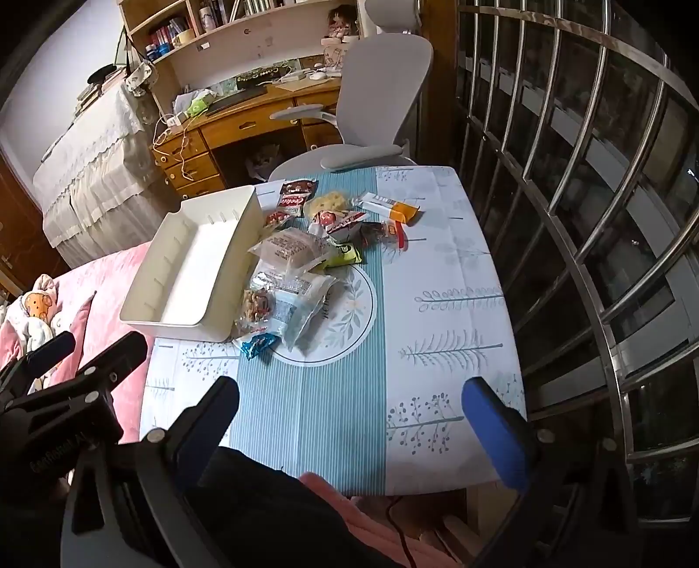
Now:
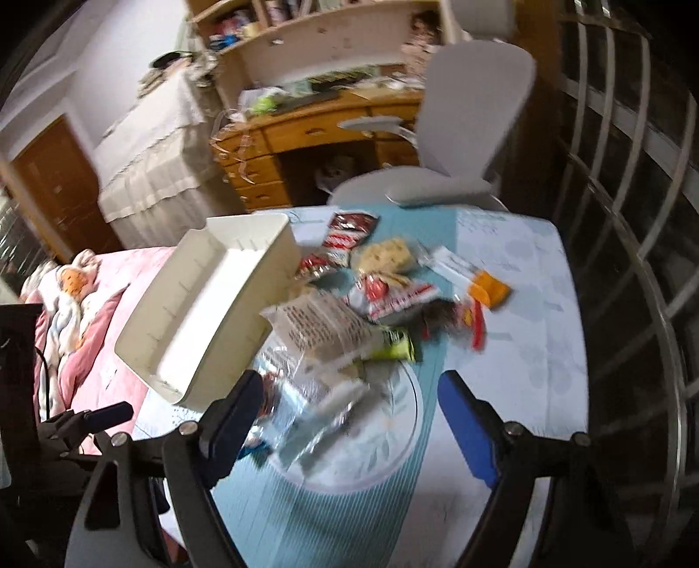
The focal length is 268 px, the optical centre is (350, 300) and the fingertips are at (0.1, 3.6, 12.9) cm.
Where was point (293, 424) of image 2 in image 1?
[289, 311]
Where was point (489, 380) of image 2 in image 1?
[416, 266]
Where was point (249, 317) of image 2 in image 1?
[239, 258]
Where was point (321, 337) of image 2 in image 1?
[299, 248]
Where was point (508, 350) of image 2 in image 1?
[425, 247]
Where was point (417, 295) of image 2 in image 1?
[355, 218]
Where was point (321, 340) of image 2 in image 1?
[299, 250]
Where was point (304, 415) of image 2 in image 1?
[296, 303]
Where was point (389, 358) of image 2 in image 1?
[343, 263]
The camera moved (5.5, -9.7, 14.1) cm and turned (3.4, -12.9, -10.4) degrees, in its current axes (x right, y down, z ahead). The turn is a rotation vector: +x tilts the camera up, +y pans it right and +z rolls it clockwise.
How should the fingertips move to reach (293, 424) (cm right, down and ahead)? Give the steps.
Same point in image 1: (289, 311)
Lens distortion: too large to triangulate
Estimated depth ≈ 25.1 cm
Right of the camera ≈ -5.9 cm
Down from the camera ≈ 12.7 cm
Offset = (right, down, depth) − fingertips = (-5.9, 12.7, 25.1) − (0.1, 3.6, 12.9) = (-6.0, 9.1, 12.2) cm
Between the fingers? no
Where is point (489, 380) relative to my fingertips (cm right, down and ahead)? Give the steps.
Same point in image 1: (416, 266)
Lens distortion: too large to triangulate
Estimated depth ≈ 27.4 cm
Right of the camera ≈ 16.2 cm
Down from the camera ≈ 9.3 cm
Offset = (right, down, depth) − fingertips = (16.2, 9.3, 27.4) − (0.1, 3.6, 12.9) = (16.1, 5.7, 14.5) cm
Between the fingers? no
